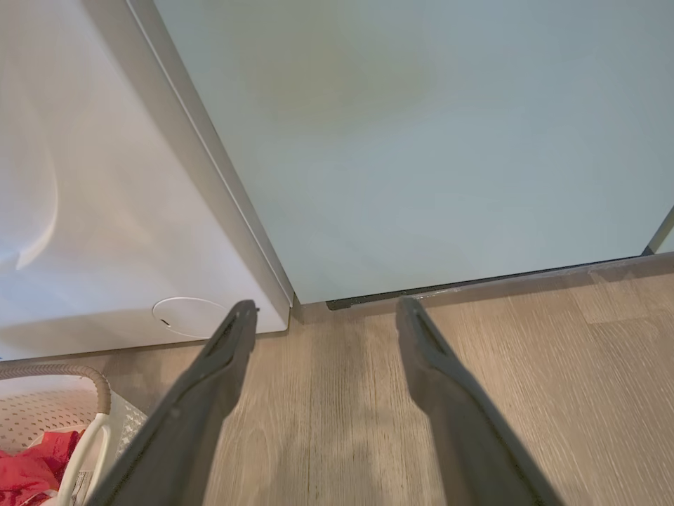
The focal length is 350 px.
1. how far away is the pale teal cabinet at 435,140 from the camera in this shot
26.4cm
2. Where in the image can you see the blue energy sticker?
not in frame
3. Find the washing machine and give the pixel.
104,211
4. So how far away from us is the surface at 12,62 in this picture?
19.8cm
